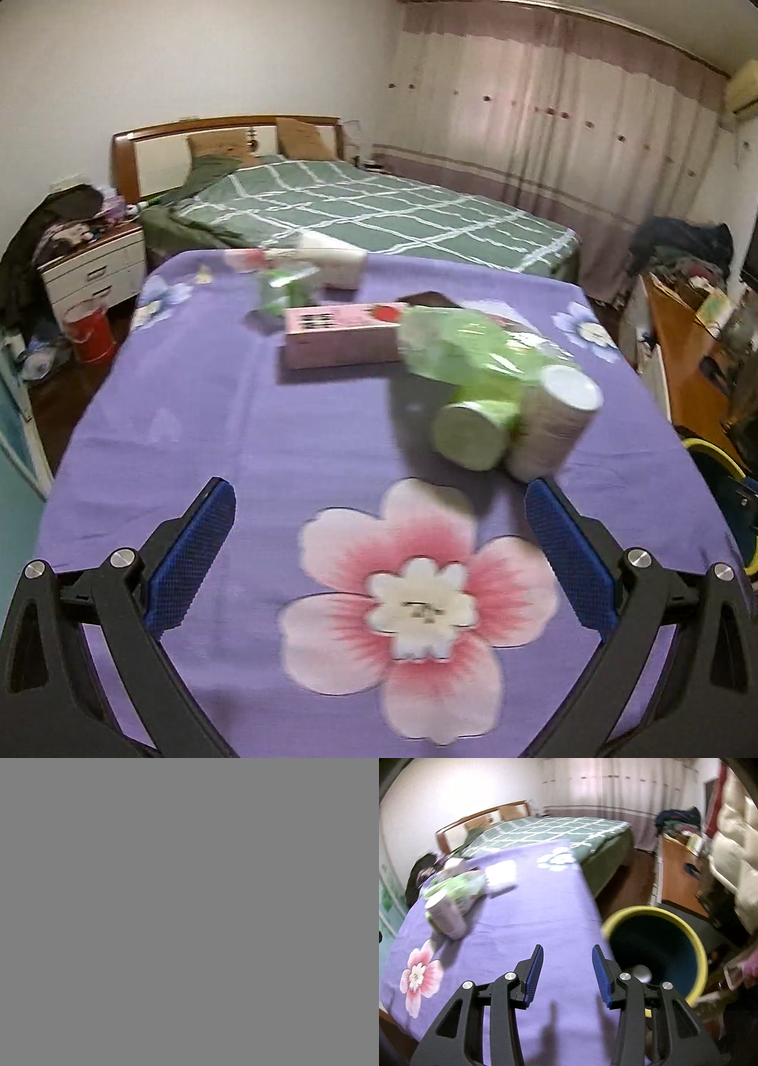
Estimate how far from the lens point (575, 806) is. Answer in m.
Roughly 2.52 m
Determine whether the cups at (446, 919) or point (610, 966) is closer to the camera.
Point (610, 966)
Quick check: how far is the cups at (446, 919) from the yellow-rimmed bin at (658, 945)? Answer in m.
Roughly 0.44 m
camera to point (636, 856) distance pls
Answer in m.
Roughly 2.24 m
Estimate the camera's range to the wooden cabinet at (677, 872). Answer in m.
Roughly 0.66 m
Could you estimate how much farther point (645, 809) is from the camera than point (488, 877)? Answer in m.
Roughly 1.53 m
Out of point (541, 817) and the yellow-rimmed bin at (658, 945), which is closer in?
The yellow-rimmed bin at (658, 945)
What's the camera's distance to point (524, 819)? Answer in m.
Roughly 2.14 m
